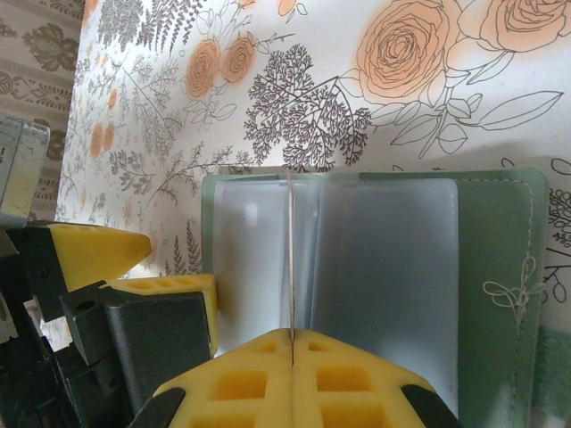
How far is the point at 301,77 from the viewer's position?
0.538 ft

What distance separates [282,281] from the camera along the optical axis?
5.93 inches

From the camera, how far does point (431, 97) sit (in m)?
0.119

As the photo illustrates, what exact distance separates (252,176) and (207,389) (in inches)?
4.98

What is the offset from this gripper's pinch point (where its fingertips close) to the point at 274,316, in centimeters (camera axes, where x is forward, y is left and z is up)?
(6.0, 0.7, -0.9)

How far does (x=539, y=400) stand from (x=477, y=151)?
71 millimetres

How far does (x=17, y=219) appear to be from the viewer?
0.142 m

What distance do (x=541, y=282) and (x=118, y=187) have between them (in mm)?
325

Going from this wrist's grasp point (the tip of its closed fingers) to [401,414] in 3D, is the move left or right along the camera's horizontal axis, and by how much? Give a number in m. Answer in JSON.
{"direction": "right", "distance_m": 0.017}

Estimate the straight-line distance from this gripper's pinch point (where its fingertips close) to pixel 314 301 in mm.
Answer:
43

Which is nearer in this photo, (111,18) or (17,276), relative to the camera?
(17,276)

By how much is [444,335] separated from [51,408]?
0.460ft

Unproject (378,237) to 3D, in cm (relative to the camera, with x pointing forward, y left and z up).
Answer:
(11.5, -3.0, -0.8)

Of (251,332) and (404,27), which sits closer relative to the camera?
(404,27)

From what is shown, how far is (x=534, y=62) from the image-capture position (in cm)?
9.8

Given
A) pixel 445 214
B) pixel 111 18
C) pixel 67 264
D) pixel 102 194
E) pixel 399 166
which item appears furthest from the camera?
pixel 111 18

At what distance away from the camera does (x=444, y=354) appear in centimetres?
10.0

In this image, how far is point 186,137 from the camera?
238 mm

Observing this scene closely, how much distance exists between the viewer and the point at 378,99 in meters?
0.133

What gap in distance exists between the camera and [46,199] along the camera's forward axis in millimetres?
540

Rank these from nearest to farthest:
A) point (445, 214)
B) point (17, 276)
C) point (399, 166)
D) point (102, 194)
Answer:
1. point (445, 214)
2. point (399, 166)
3. point (17, 276)
4. point (102, 194)

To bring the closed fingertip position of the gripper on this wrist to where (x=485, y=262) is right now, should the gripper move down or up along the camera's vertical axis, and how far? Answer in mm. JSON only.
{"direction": "up", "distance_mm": 22}

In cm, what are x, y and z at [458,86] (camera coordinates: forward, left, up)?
(11.3, -5.5, 4.2)

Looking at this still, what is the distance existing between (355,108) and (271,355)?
0.103m

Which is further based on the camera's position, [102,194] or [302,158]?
[102,194]

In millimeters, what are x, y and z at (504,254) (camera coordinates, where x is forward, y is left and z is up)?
(96, -60, -11)

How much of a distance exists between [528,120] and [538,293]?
0.048 m
